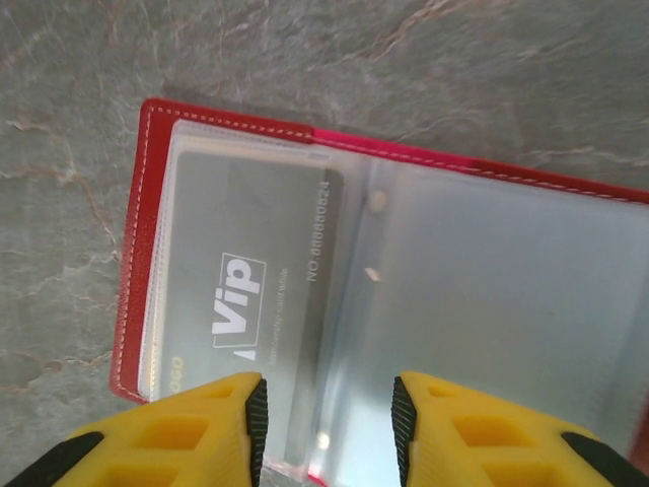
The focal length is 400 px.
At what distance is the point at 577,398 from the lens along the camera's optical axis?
0.286 ft

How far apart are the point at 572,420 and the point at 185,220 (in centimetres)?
11.5

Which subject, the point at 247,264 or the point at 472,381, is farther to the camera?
the point at 247,264

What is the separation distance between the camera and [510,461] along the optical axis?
5.7 cm

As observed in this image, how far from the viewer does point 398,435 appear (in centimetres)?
9.0

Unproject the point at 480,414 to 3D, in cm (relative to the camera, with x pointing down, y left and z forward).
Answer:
(3.1, -2.7, 7.0)

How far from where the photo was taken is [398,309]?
10.0 cm

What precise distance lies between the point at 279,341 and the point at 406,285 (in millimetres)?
41

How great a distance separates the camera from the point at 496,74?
95mm

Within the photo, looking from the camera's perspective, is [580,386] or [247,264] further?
[247,264]

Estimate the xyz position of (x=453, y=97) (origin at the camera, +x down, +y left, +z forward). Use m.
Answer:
(-0.036, -0.031, 0.099)

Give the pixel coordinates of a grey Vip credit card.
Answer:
(242,295)

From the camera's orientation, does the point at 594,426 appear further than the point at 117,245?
No

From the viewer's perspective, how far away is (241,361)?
0.389ft

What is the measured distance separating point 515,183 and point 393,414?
61 millimetres

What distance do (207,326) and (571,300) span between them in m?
0.098

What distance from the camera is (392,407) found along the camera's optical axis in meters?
0.095

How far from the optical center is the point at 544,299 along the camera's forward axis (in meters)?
0.087
